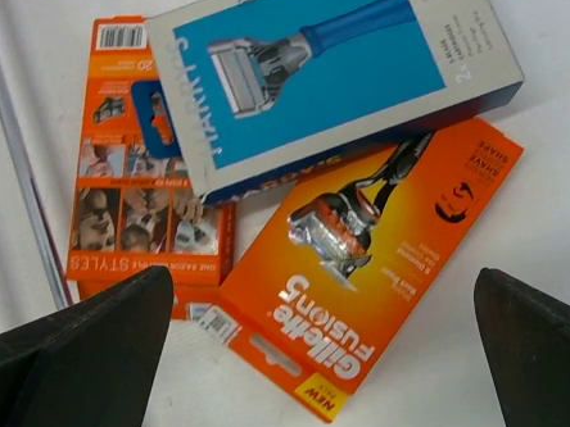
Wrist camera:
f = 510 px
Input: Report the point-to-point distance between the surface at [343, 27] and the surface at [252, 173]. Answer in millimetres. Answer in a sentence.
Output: The surface at [252, 173] lies at a distance from the surface at [343, 27] of about 96 mm.
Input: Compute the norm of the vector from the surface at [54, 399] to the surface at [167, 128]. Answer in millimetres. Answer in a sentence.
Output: The actual distance between the surface at [54, 399] and the surface at [167, 128] is close to 226 mm.
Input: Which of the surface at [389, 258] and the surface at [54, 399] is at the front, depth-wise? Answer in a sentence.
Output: The surface at [389, 258] and the surface at [54, 399] differ in depth, and the closer of them is the surface at [54, 399].
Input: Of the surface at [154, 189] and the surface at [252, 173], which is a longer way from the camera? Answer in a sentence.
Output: Seen from the camera, of the surface at [154, 189] and the surface at [252, 173] the further one is the surface at [154, 189].
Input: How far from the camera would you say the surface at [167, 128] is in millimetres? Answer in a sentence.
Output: The distance from the camera to the surface at [167, 128] is 298 mm.
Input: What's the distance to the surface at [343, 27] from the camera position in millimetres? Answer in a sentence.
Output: Measured from the camera, the surface at [343, 27] is 278 mm away.
